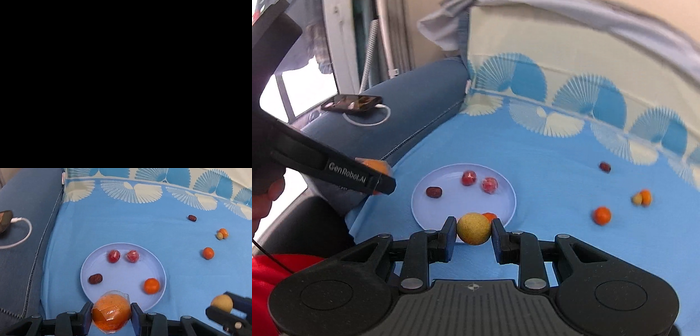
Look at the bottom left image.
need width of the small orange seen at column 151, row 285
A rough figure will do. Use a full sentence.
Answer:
A grasp on the small orange seen at column 151, row 285 requires a jaw opening of about 4 centimetres.
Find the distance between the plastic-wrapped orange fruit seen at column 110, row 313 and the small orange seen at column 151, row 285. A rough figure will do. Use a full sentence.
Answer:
As the crow flies, the plastic-wrapped orange fruit seen at column 110, row 313 to the small orange seen at column 151, row 285 is 24 centimetres.
